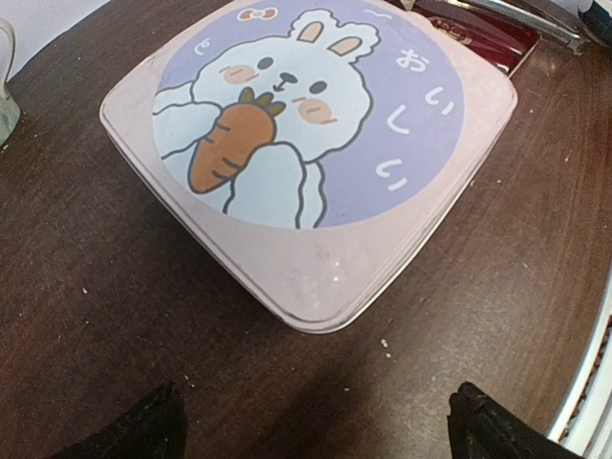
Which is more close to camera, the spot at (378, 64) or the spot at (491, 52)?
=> The spot at (378, 64)
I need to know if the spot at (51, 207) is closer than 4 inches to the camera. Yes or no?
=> No
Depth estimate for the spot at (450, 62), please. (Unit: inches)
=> 5.8 inches
